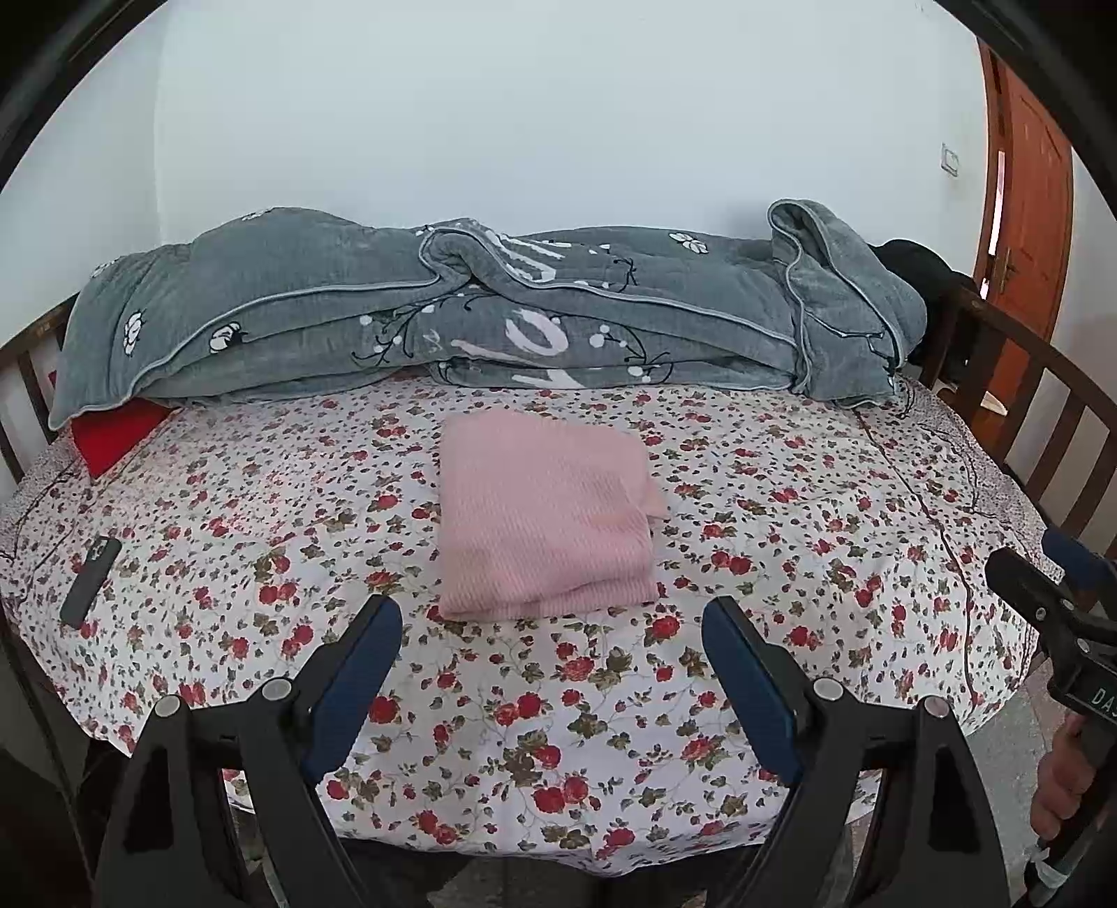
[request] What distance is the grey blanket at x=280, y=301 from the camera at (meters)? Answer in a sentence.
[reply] From where the picture was taken, the grey blanket at x=280, y=301 is about 0.51 m away.
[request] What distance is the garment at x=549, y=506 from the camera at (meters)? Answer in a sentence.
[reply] From where the picture was taken, the garment at x=549, y=506 is about 0.35 m away.
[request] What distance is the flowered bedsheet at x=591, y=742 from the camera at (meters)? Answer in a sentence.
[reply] From where the picture was taken, the flowered bedsheet at x=591, y=742 is about 0.27 m away.
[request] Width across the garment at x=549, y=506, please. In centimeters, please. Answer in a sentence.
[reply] Width-wise, the garment at x=549, y=506 comes in at 20 cm.
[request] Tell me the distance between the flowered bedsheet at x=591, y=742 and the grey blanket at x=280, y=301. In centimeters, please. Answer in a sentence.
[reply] Measured point to point, the flowered bedsheet at x=591, y=742 and the grey blanket at x=280, y=301 are 68 cm apart.
